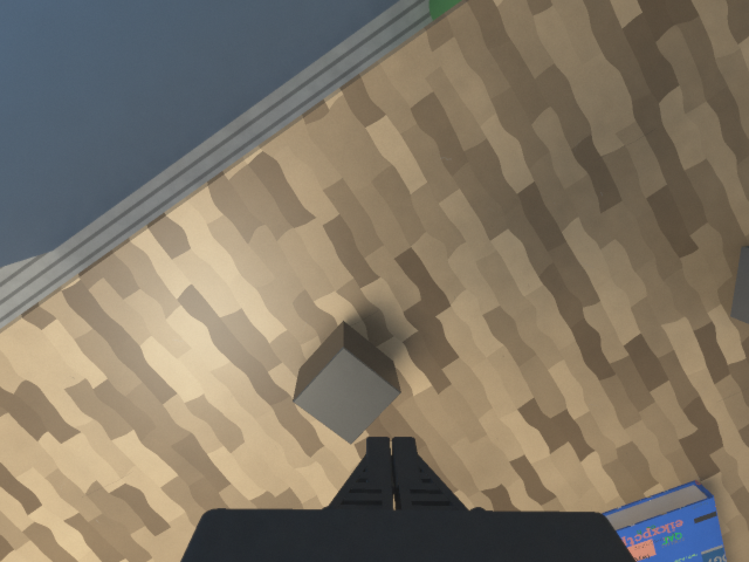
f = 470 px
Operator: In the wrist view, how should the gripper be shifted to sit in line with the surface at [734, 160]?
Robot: 0.18m right; 0.10m up
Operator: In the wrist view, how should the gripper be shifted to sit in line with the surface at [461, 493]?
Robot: 0.05m right; 0.09m down
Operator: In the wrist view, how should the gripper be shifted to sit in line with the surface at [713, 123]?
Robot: 0.16m right; 0.11m up
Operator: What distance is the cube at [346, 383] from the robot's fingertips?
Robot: 0.05m
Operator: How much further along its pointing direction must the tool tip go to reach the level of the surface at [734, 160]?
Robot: 0.10m
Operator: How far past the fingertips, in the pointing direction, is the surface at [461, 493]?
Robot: 0.09m
